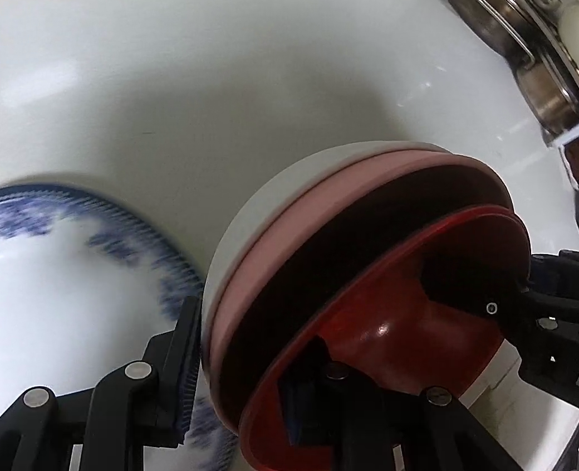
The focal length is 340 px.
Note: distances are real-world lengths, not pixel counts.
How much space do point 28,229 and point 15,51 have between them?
0.535 ft

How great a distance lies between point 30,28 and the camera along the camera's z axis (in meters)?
0.180

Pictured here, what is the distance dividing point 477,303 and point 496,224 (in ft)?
0.102

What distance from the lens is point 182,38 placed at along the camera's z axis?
0.744 feet

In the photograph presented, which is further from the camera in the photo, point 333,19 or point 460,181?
point 333,19

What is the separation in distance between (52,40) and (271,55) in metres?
0.180

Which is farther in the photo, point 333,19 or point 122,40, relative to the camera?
point 333,19

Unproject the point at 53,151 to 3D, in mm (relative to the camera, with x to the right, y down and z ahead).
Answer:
(-145, -52, 171)

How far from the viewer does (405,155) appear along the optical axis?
0.088m

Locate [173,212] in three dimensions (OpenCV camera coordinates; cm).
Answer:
(-6.7, -1.3, 19.2)

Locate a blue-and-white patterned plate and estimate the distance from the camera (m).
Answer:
(40, 319), 0.147 m

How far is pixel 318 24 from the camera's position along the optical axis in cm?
28.6

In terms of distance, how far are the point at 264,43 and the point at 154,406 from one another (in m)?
0.273

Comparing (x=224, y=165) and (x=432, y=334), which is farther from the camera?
(x=224, y=165)

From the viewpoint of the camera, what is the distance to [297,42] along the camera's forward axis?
0.880ft

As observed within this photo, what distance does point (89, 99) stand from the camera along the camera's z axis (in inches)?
7.38

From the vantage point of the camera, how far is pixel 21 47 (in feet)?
0.572

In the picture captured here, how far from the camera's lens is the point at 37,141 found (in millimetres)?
168
